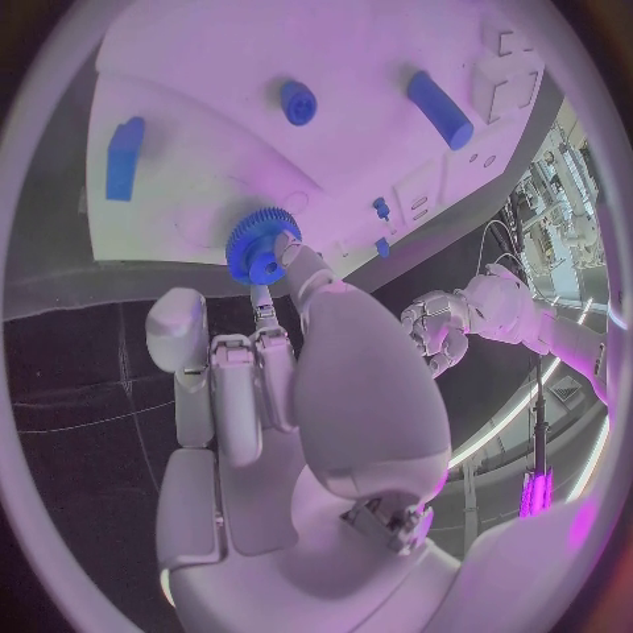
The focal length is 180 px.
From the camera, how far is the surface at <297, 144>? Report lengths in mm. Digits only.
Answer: 80
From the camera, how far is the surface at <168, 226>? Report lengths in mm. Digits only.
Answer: 96
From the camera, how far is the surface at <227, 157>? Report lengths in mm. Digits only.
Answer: 79
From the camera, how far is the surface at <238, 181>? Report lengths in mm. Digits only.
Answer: 97
